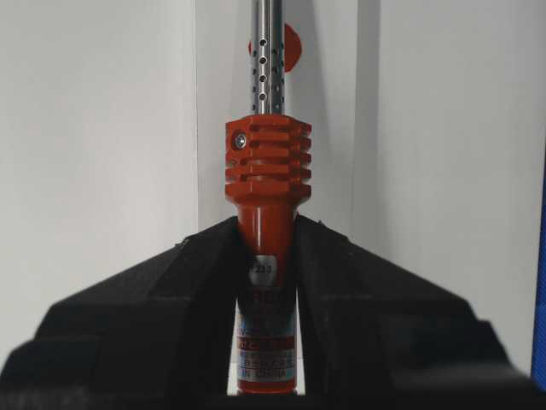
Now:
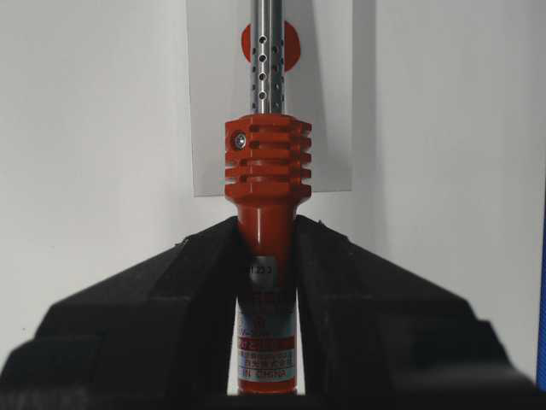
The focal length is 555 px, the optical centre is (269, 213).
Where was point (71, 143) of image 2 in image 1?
hidden
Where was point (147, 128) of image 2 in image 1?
hidden
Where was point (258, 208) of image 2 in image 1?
moved
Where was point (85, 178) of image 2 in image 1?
hidden
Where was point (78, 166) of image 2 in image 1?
hidden
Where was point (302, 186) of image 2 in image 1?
on the gripper
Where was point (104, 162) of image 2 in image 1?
hidden
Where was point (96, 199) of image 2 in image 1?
hidden
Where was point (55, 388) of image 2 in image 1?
on the gripper
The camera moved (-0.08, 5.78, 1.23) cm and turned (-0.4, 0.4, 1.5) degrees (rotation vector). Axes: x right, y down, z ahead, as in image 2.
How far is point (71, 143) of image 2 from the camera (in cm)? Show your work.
Match in image 1: hidden, so can't triangulate
Depth: about 19.3 cm
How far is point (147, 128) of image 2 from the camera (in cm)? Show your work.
Match in image 1: hidden, so can't triangulate
Depth: about 19.6 cm
